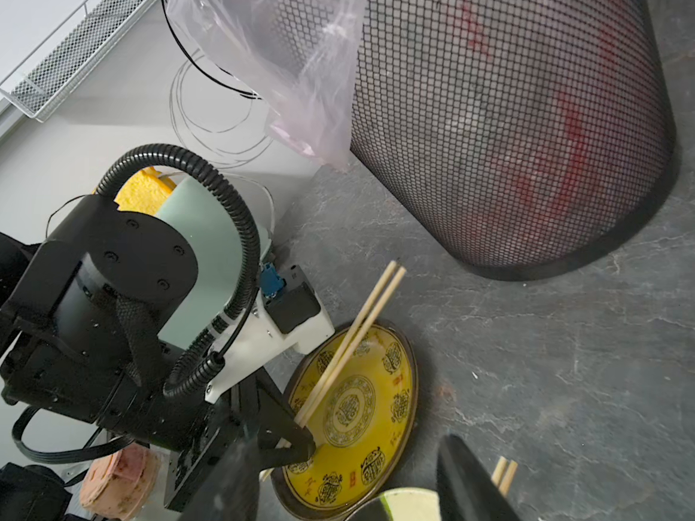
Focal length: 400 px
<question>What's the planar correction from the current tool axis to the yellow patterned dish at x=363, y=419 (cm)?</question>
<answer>It's 1.2 centimeters to the right and 17.4 centimeters down.</answer>
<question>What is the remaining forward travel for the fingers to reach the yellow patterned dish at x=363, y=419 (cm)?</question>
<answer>15.3 centimeters from the fingertips.</answer>
